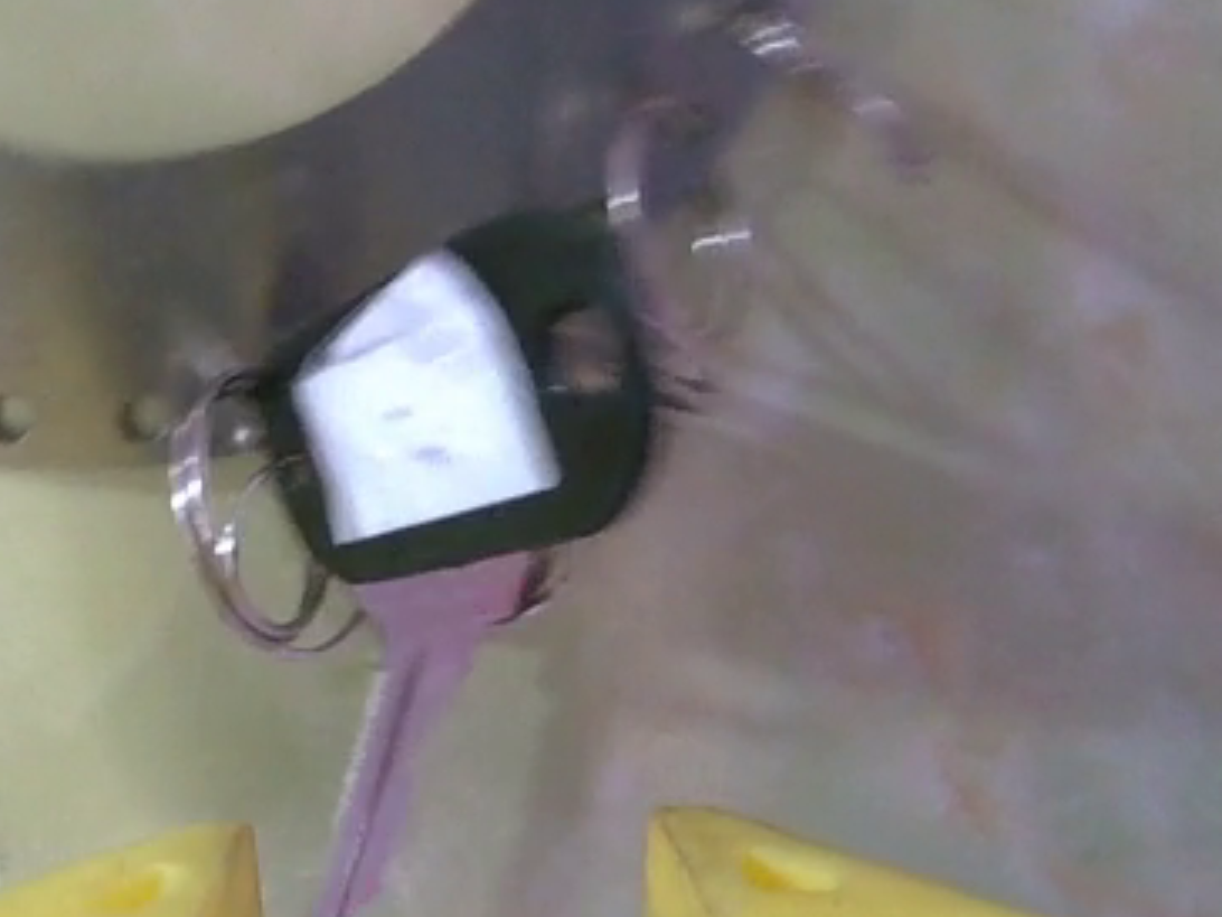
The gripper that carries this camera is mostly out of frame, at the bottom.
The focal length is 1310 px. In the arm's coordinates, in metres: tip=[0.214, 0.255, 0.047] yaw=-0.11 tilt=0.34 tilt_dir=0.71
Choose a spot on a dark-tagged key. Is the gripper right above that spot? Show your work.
Dark-tagged key: pixel (438, 424)
Where the gripper would land: (362, 674)
Gap right in the image ≈ 0.003 m
Gap up in the image ≈ 0.029 m
Image right, in the arm's axes = (cos(yaw), sin(yaw)) = (cos(-0.11), sin(-0.11)) = (0.994, -0.110)
Image up, in the arm's axes = (-sin(yaw), cos(yaw)) = (0.110, 0.994)
Move = gap right · image right + gap up · image up = 0.003 · (0.994, -0.110) + 0.029 · (0.110, 0.994) = (0.006, 0.028) m
Target = tip + move = (0.214, 0.255) + (0.006, 0.028) = (0.220, 0.283) m
Length of the move = √(0.006² + 0.028²) = 0.029 m
Lined up (within 0.02 m)? 0.029 ≥ 0.02, so no
